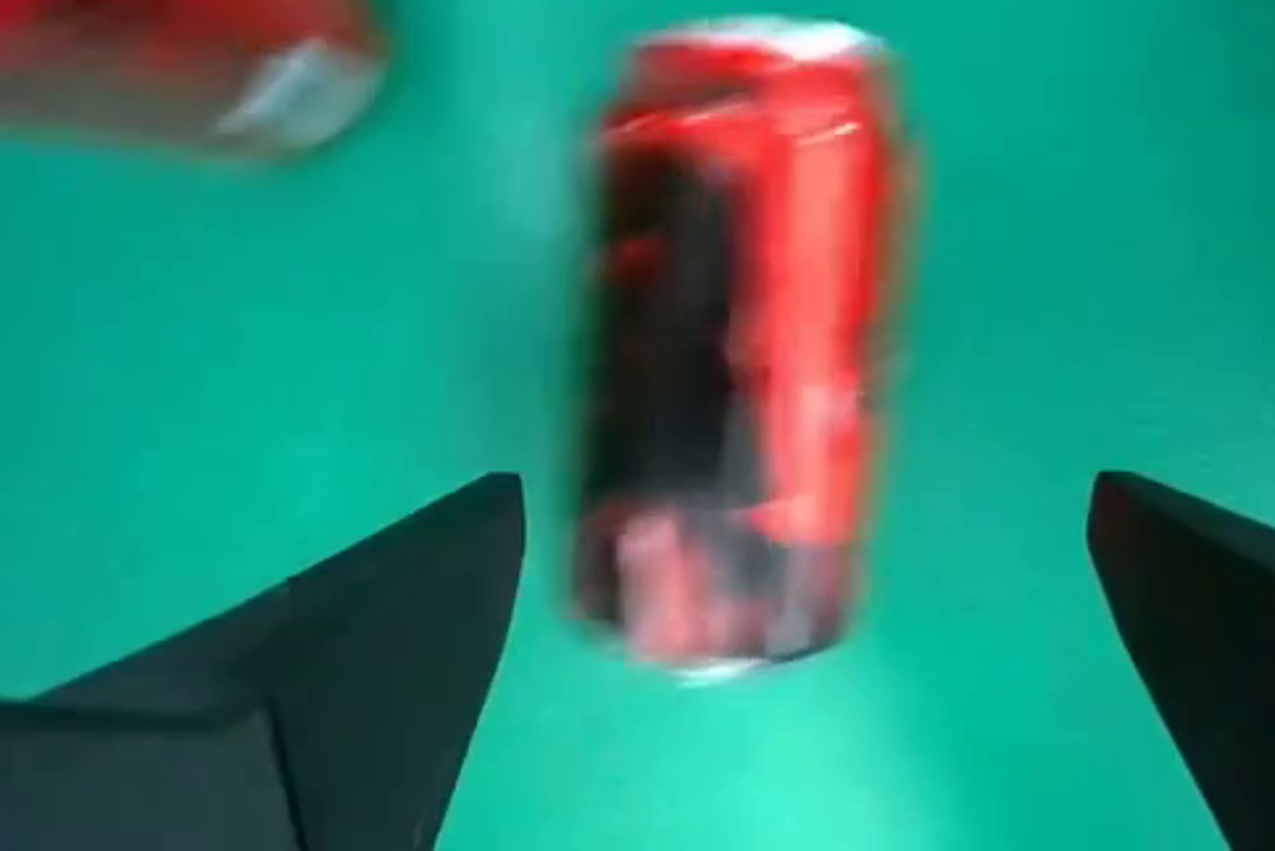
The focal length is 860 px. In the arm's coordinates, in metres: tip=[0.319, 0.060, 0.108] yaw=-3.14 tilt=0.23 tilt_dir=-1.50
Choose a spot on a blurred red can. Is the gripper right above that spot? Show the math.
Blurred red can: pixel (738, 335)
Going straight down, the gripper lands at: (809, 442)
Offset right in the image ≈ -0.013 m
Offset up in the image ≈ 0.020 m
Image right, in the arm's axes = (cos(yaw), sin(yaw)) = (cos(-3.14), sin(-3.14)) = (-1.000, -0.002)
Image up, in the arm's axes = (-sin(yaw), cos(yaw)) = (0.002, -1.000)
Move = offset right × image right + offset up × image up = -0.013 × (-1.000, -0.002) + 0.020 × (0.002, -1.000) = (0.013, -0.020) m
Goal = tip + move = (0.319, 0.060) + (0.013, -0.020) = (0.332, 0.040) m
Length of the move = √(0.013² + (-0.020)²) = 0.024 m
Lined up (within 0.02 m)? 0.024 ≥ 0.02, so no
